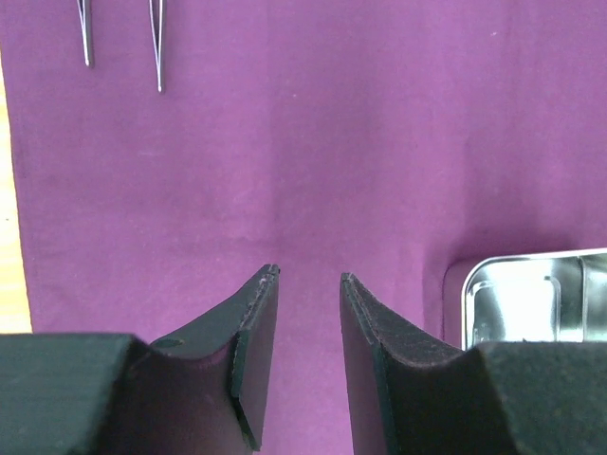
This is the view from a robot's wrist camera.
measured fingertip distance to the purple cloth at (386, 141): 19.8 cm.
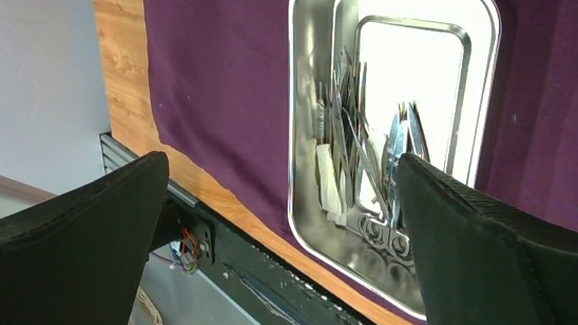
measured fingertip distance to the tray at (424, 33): 18.6 cm.
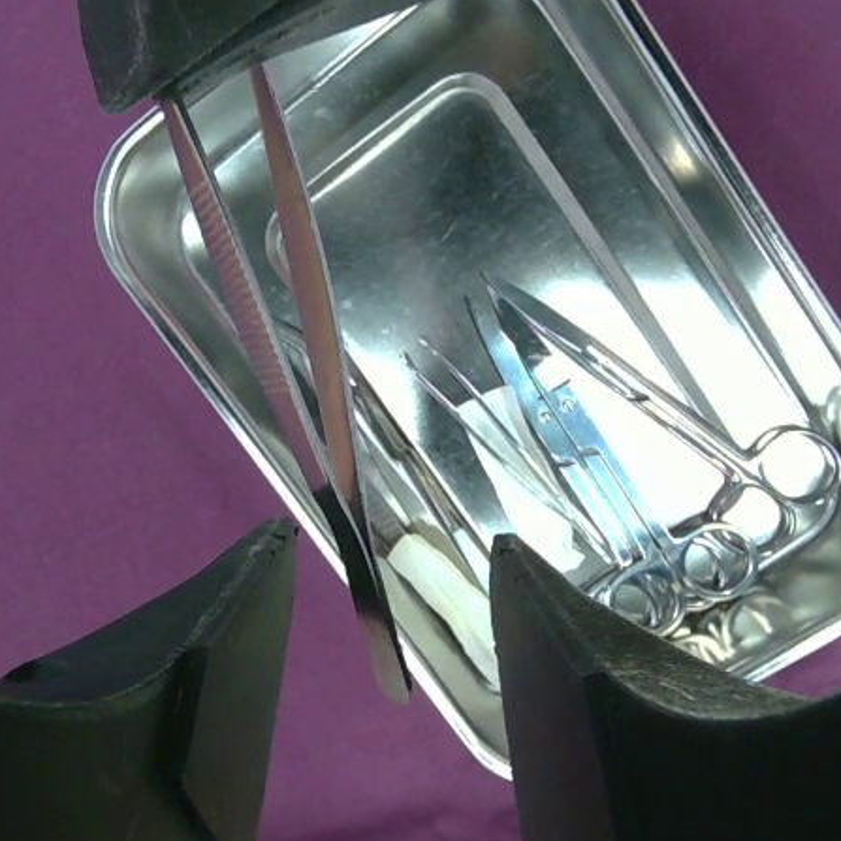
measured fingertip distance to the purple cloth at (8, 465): 19.2 cm.
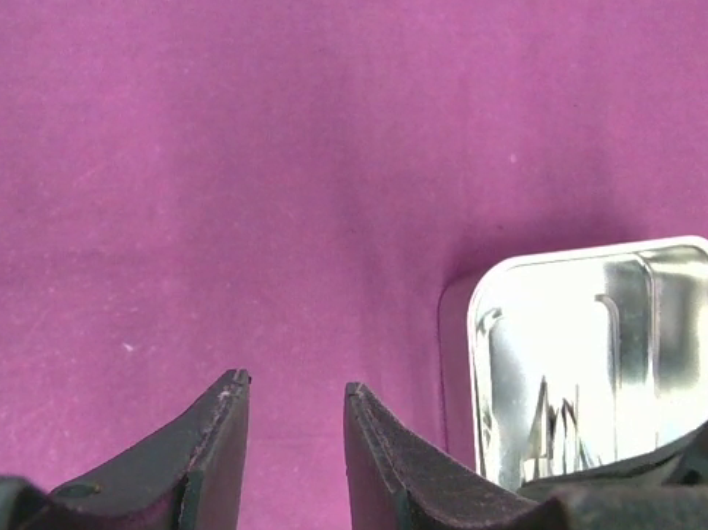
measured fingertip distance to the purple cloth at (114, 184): 16.4 cm.
